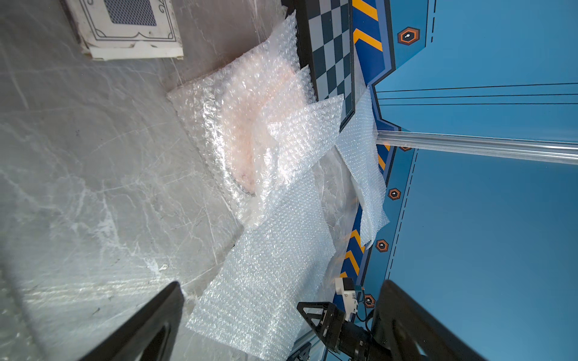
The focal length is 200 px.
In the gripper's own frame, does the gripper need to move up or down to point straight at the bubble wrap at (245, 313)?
The gripper should go down.
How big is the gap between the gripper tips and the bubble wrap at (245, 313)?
That's about 29.4 cm.
